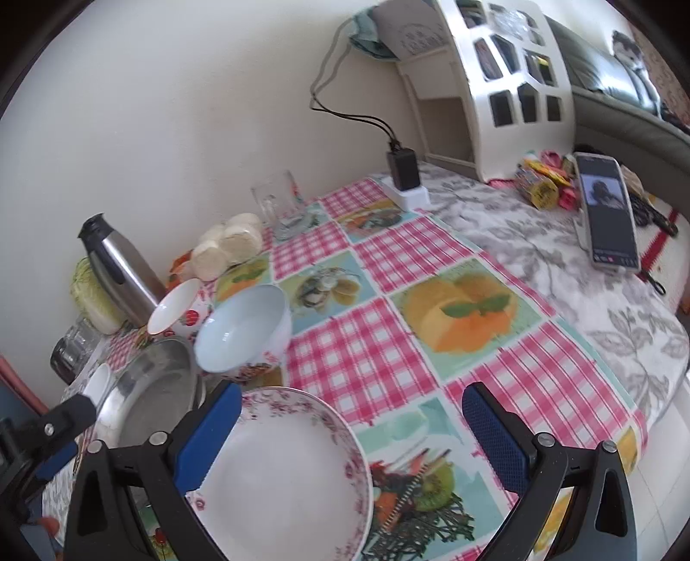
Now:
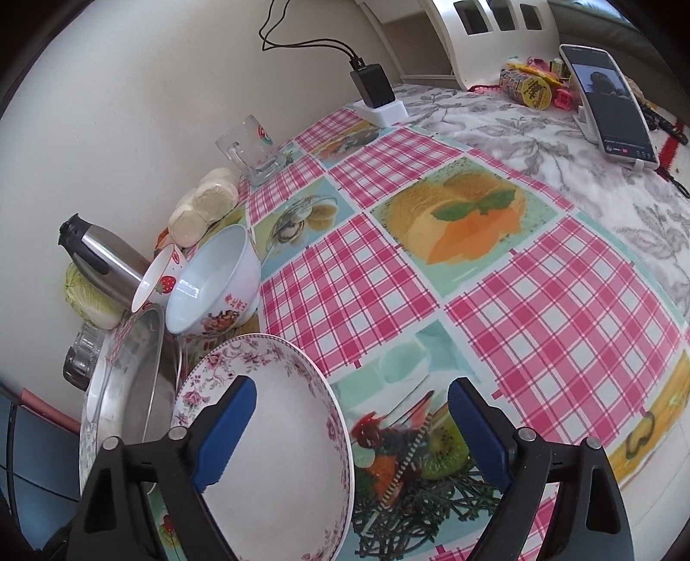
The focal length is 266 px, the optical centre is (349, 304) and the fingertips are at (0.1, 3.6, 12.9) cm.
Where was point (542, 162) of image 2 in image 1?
[537, 270]
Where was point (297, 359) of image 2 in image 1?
[327, 414]
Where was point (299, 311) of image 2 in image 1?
[321, 373]
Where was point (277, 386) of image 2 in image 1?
[300, 432]
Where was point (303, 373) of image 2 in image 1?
[329, 425]
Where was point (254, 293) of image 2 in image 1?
[283, 350]
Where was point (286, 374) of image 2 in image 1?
[311, 424]
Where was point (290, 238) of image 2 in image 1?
[314, 304]
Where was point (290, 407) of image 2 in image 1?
[311, 450]
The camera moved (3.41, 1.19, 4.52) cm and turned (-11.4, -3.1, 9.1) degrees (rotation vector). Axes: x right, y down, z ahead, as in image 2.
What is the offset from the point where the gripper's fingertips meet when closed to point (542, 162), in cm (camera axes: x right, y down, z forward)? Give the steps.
Same point in image 1: (537, 270)
Lens distortion: too large to triangulate
Estimated depth ≈ 16.6 cm
Right of the camera ≈ 17.4 cm
Down from the camera ≈ -12.8 cm
From the fingertips = (right, down, depth) - fingertips = (17.4, -12.8, 16.6) - (0.1, 3.6, 12.9) = (17.3, -16.4, 3.7) cm
Would the fingertips close on that exact spot? no
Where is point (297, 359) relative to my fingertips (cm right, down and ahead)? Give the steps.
Same point in image 1: (327, 414)
Lens distortion: small
Corrected for the turn = (327, 414) rotated by (11.4, 3.1, -9.1) degrees = (355, 357)
Disparity in x = 355 - 297 = 58 px
Pixels from centre = 355 - 349 = 6 px
Depth = (focal length · move right - pixels from centre · move ahead) / disparity = (266 · 3.41 - 6 · 4.52) / 58 = (907.06 - 27.12) / 58 = 879.94 / 58 = 15.2 cm
Right of the camera ≈ -3.1 cm
Down from the camera ≈ 3.3 cm
From the fingertips = (right, down, depth) - fingertips = (-3.1, 3.3, 15.2) - (0.1, 3.6, 12.9) = (-3.2, -0.3, 2.3) cm
Would the fingertips close on that exact spot? no
